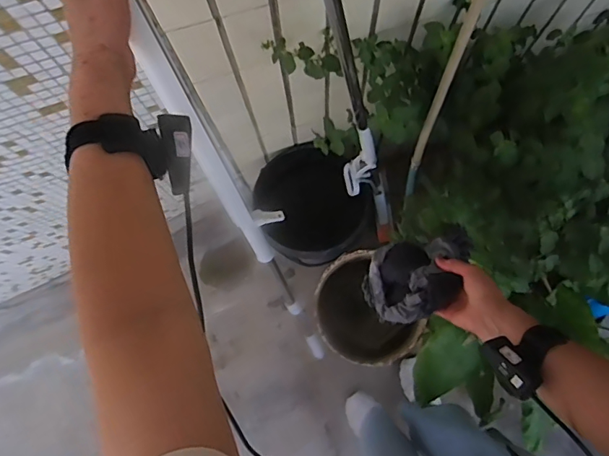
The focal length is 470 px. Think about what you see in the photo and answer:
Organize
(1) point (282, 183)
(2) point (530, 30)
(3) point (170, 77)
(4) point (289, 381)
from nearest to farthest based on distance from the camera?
(3) point (170, 77) < (2) point (530, 30) < (1) point (282, 183) < (4) point (289, 381)

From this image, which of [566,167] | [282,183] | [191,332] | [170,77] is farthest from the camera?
[282,183]

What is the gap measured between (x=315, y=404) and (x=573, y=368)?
1.05 metres

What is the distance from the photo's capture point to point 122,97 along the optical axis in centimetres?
43.5

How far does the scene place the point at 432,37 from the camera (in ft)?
2.49

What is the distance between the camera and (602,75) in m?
0.67

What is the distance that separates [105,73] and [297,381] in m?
1.20

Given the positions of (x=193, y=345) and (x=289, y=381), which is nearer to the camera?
(x=193, y=345)

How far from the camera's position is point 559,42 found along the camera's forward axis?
861 millimetres

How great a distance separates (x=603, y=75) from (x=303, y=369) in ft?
3.59

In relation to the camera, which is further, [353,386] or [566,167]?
[353,386]

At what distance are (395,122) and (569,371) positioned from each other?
497 mm

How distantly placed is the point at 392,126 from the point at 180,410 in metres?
0.63

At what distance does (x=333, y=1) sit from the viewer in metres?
0.57

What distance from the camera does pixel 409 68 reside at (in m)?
0.96

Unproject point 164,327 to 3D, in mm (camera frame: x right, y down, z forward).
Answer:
(-100, 71, 346)

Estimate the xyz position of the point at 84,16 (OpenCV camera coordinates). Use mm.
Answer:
(-189, -183, 423)

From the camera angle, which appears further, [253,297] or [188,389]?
[253,297]

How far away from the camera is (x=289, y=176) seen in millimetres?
1274

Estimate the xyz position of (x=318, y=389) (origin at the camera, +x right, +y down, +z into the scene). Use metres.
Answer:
(0.045, 0.485, 1.416)

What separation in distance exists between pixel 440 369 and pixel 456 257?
45.0 centimetres

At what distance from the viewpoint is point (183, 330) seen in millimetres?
353

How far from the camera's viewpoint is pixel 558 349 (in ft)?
1.67
